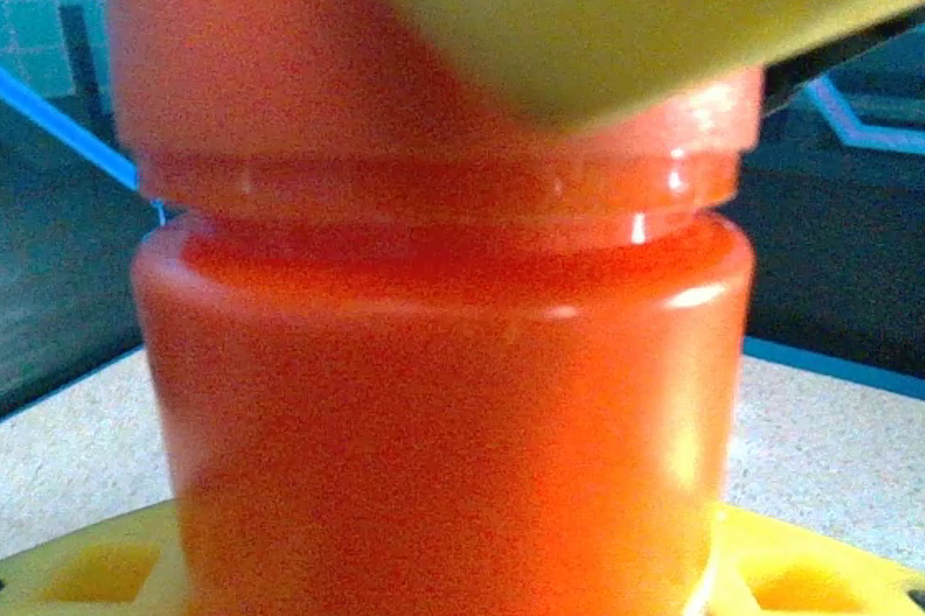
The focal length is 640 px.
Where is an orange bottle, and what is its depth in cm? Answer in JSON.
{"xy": [446, 325], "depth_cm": 4.2}
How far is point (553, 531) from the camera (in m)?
0.047
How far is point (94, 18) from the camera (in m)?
0.519
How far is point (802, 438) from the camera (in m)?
0.500
